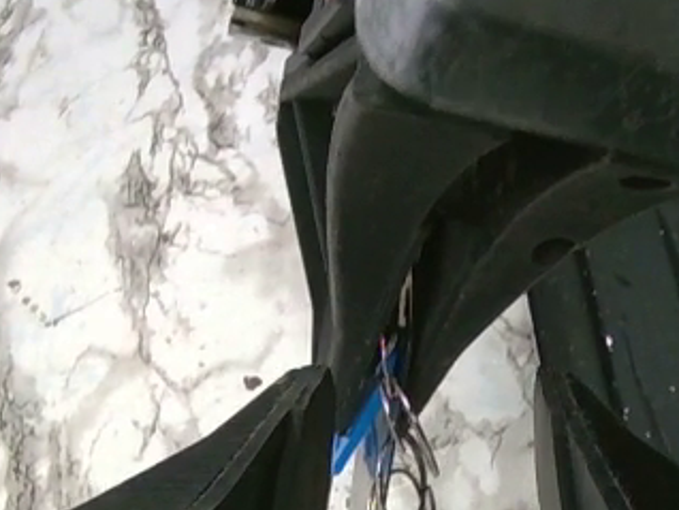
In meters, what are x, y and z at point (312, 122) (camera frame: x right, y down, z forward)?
(-0.005, -0.027, 0.177)

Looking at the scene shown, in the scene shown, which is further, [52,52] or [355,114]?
[52,52]

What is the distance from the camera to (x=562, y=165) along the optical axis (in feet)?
0.41

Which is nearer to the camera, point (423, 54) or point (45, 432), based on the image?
point (423, 54)

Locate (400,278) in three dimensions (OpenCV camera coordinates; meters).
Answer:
(0.012, 0.004, 0.158)

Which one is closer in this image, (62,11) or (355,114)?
(355,114)

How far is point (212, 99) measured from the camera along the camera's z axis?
1.693 ft

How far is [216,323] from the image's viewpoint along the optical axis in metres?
0.44

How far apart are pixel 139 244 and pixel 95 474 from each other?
127 millimetres

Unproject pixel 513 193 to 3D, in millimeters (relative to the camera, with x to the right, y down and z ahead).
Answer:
(30, -10, 140)

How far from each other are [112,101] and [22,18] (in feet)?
0.37

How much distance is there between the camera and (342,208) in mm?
140

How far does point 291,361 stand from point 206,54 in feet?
0.72

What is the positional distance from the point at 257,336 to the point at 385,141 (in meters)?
0.32

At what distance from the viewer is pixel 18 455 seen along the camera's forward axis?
436 millimetres

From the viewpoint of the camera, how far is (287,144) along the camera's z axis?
0.20m

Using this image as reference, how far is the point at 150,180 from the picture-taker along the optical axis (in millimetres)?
499

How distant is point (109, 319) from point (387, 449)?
0.991ft

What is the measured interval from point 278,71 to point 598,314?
9.63 inches

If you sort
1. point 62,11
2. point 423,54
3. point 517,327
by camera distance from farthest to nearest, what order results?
point 62,11, point 517,327, point 423,54

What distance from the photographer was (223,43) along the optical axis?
0.54 metres

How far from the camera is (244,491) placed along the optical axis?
0.10m

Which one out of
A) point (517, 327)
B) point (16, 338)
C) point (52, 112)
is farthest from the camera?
point (52, 112)
